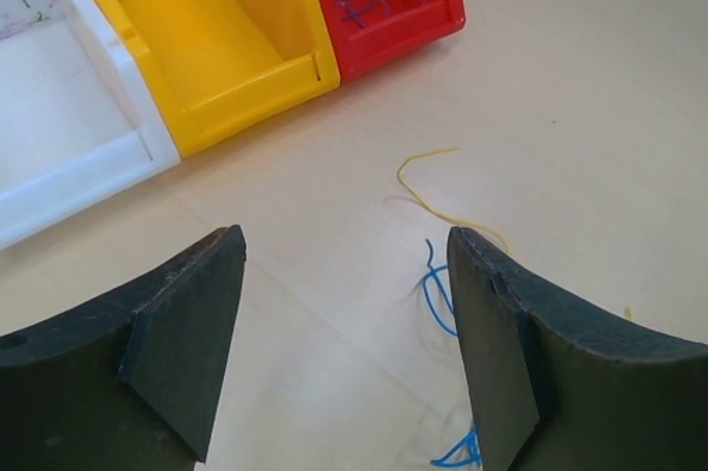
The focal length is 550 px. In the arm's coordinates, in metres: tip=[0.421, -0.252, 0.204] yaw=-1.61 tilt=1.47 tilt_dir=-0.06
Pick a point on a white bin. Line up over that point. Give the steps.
White bin: pixel (37, 119)
Where the gripper would land: (314, 387)
Offset right in the picture ≈ -0.193 m
Offset up in the picture ≈ 0.164 m
Picture right, in the arm's axes = (cos(yaw), sin(yaw)) = (cos(-1.61), sin(-1.61)) = (-0.039, -0.999)
Picture up, in the arm's axes = (-sin(yaw), cos(yaw)) = (0.999, -0.039)
Move = offset right × picture right + offset up × picture up = -0.193 × (-0.039, -0.999) + 0.164 × (0.999, -0.039) = (0.171, 0.186) m
New position = tip + move = (0.421, -0.252) + (0.171, 0.186) = (0.592, -0.066) m
Length of the move = √(0.171² + 0.186²) = 0.253 m
Lined up already (within 0.02 m)? 0.253 ≥ 0.02, so no
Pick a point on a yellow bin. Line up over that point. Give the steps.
Yellow bin: pixel (217, 18)
Where the gripper would land: (314, 387)
Offset right in the picture ≈ -0.089 m
Offset up in the picture ≈ 0.270 m
Picture right, in the arm's axes = (cos(yaw), sin(yaw)) = (cos(-1.61), sin(-1.61)) = (-0.039, -0.999)
Picture up, in the arm's axes = (-sin(yaw), cos(yaw)) = (0.999, -0.039)
Move = offset right × picture right + offset up × picture up = -0.089 × (-0.039, -0.999) + 0.270 × (0.999, -0.039) = (0.273, 0.078) m
New position = tip + move = (0.421, -0.252) + (0.273, 0.078) = (0.694, -0.174) m
Length of the move = √(0.273² + 0.078²) = 0.284 m
Lined up already (within 0.02 m)? 0.284 ≥ 0.02, so no
